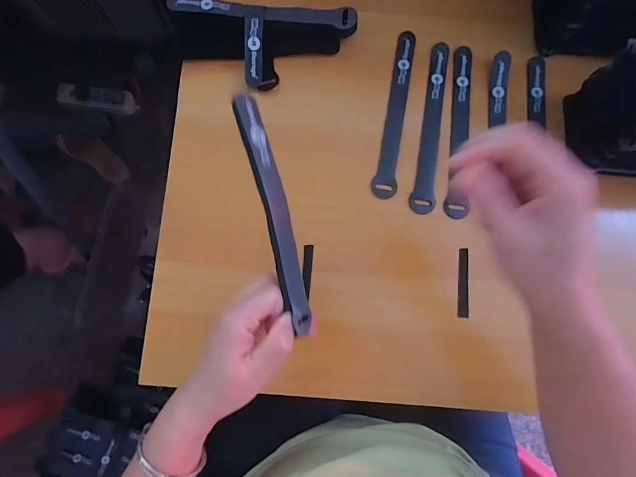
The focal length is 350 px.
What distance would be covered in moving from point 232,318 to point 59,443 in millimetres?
583

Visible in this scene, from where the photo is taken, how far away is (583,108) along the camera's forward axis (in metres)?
0.40

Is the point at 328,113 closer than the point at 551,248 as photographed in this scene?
No

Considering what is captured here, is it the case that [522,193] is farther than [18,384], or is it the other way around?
[18,384]

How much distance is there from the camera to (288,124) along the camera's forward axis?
410 millimetres

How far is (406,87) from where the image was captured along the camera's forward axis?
0.42m

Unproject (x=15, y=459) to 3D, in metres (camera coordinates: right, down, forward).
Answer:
(-0.684, 0.498, 0.760)

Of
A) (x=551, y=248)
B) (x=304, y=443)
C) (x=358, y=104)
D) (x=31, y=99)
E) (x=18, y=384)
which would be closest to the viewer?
(x=551, y=248)

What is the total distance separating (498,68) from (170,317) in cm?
46.0

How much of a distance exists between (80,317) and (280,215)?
67.0cm

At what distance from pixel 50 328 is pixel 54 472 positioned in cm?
34.9

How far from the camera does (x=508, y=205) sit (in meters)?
0.21

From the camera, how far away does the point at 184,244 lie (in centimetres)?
36.8

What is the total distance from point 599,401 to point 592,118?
284 mm

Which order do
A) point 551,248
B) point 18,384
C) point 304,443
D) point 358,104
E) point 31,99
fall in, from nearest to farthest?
point 551,248
point 304,443
point 358,104
point 18,384
point 31,99

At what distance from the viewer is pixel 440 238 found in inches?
14.60

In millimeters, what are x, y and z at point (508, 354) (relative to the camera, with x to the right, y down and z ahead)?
(192, 118, 365)

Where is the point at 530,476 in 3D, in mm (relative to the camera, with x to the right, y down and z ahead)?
(257, 290, 437)

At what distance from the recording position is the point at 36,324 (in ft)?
2.63

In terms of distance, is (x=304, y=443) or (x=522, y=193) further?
(x=304, y=443)

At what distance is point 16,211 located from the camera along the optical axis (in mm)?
878

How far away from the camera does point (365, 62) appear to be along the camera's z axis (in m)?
0.42

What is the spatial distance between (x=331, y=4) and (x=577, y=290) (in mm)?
410
